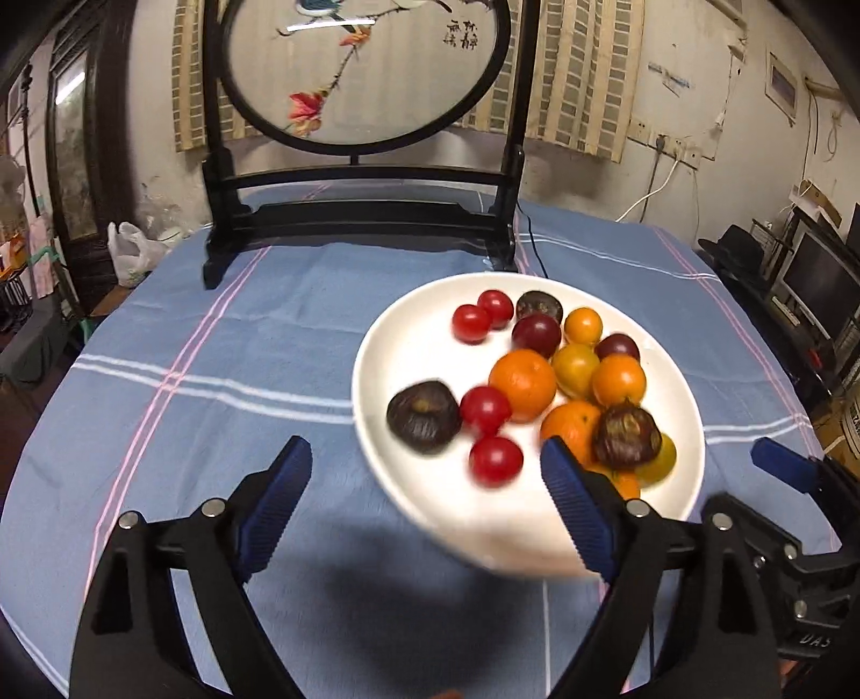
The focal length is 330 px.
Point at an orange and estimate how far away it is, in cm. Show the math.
Pixel: (521, 375)
Opposite edges: (506, 354), (543, 411)
Apparent span = √((543 − 506)² + (411 − 354)²) = 68 px
Actual span ≈ 4.3 cm
Depth = focal length × actual span / apparent span = 330 × 4.3 / 68 = 20.9 cm
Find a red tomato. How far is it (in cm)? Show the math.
Pixel: (470, 323)
Opposite edges: (471, 304), (471, 343)
Apparent span = 343 − 304 = 39 px
Actual span ≈ 3.0 cm
Depth = focal length × actual span / apparent span = 330 × 3.0 / 39 = 25.4 cm
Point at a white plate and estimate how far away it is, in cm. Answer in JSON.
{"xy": [506, 530], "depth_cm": 15.9}
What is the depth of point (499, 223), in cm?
34.7
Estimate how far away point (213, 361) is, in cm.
23.7
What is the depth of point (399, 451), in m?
0.184
